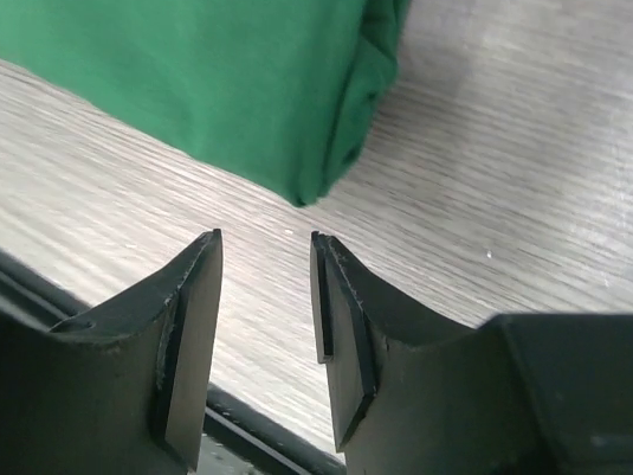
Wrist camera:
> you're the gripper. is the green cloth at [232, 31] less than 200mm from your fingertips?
Yes.
